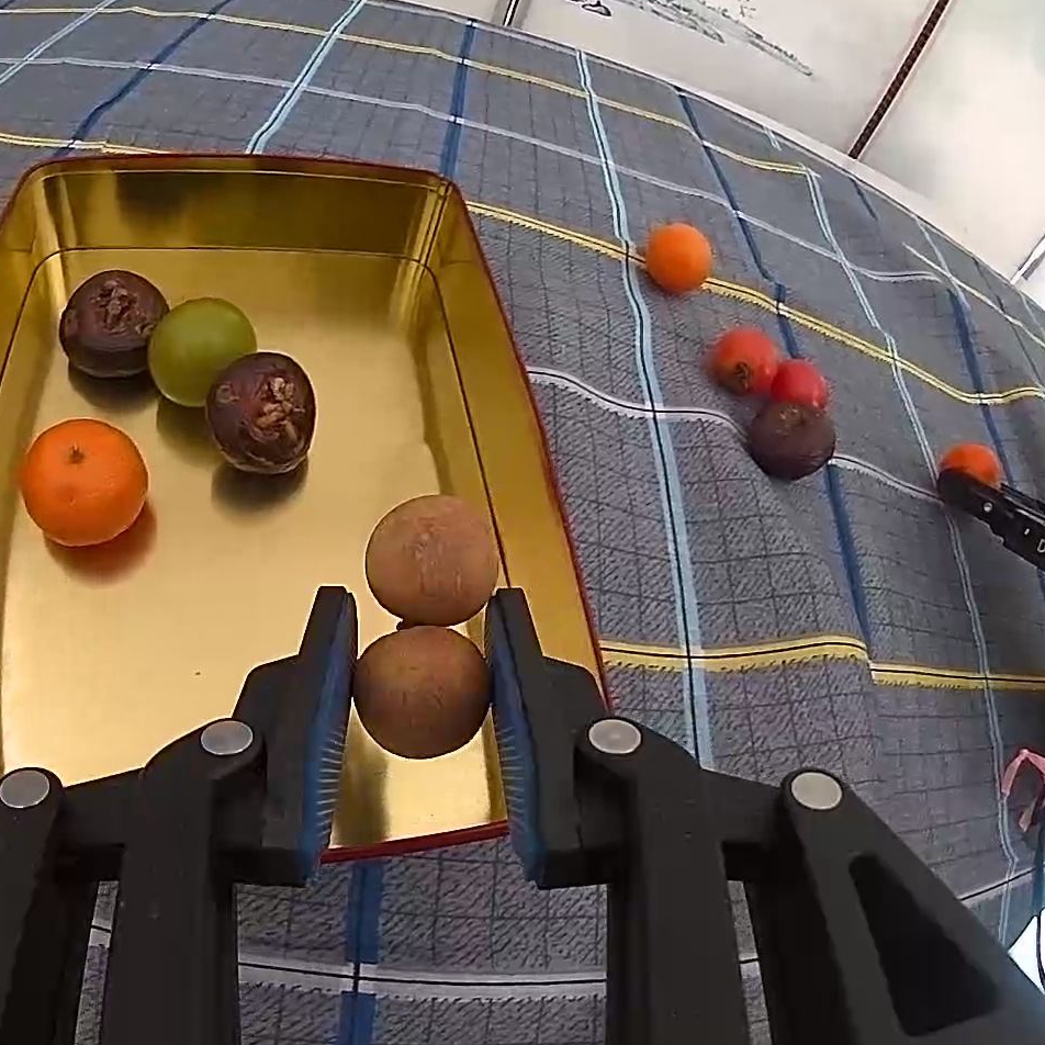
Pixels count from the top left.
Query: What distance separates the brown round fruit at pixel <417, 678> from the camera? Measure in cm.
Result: Looks like 10 centimeters.
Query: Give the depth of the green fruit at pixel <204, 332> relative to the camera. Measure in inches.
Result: Close to 8 inches.
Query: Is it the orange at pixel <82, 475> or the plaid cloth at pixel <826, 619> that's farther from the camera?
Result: The plaid cloth lies farther out.
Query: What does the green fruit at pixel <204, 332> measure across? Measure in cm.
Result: Close to 4 centimeters.
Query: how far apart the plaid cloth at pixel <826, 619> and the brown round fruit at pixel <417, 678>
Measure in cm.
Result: About 19 centimeters.
